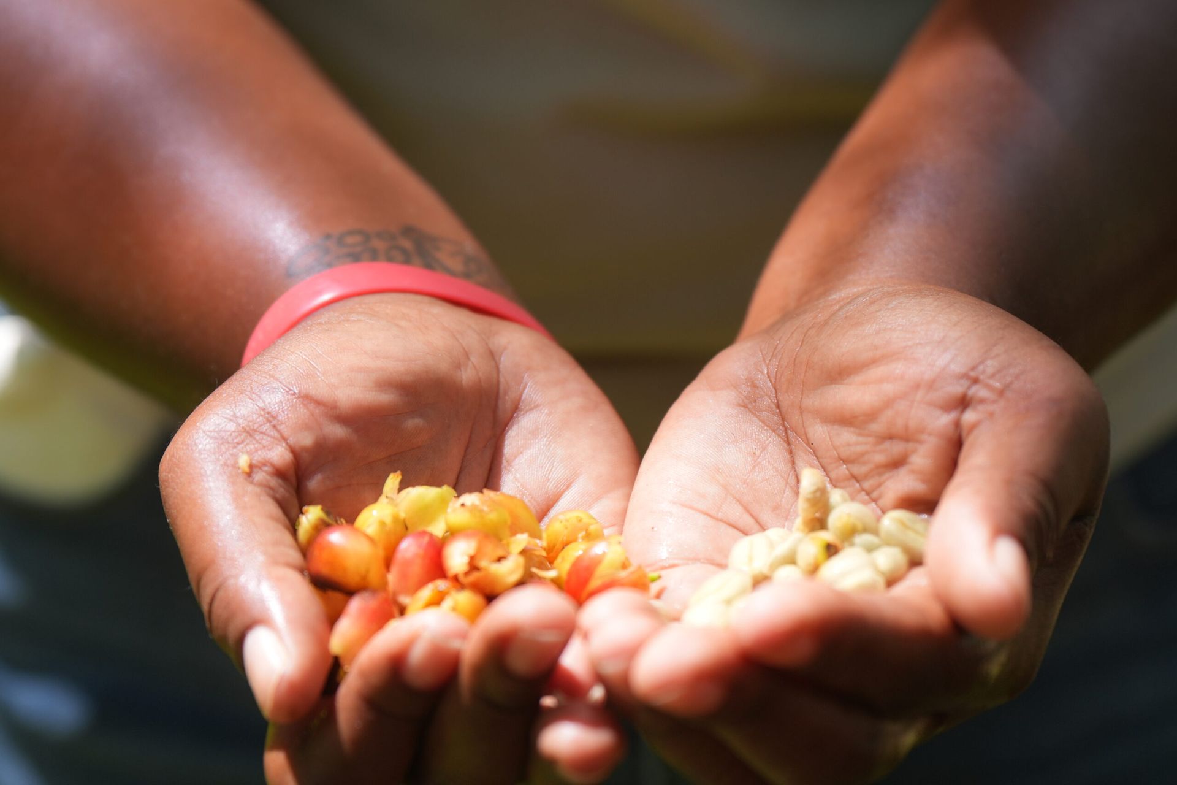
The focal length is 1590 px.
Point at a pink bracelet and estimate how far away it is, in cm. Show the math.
Position in the image: (373, 285)
Endpoints: (267, 308), (521, 306)
Size in the image = sqrt((521 - 267)^2 + (308 - 306)^2) = 254 px
True size: about 5.6 cm
Distance = focal length * true size / size in the image = 1590 * 5.6 / 254 = 35.1 cm
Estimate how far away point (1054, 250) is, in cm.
35.6
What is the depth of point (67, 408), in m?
0.40
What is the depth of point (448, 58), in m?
0.40
